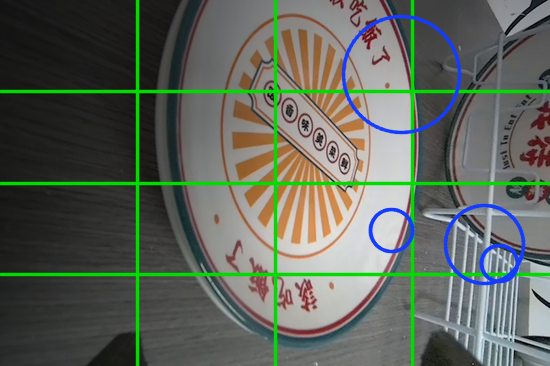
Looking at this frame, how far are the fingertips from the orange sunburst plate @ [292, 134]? roughly 0.114 m
